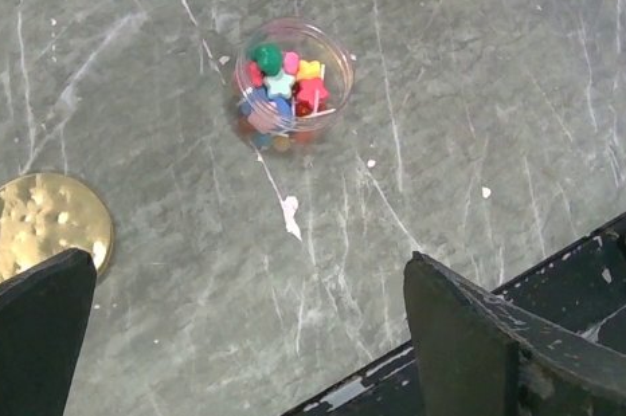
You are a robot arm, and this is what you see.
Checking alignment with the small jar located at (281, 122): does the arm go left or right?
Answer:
Right
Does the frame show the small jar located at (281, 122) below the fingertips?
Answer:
No
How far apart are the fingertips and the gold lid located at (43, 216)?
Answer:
0.263 meters
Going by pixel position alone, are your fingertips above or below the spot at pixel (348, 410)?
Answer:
Above
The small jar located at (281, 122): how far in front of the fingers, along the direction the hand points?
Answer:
0.205 meters
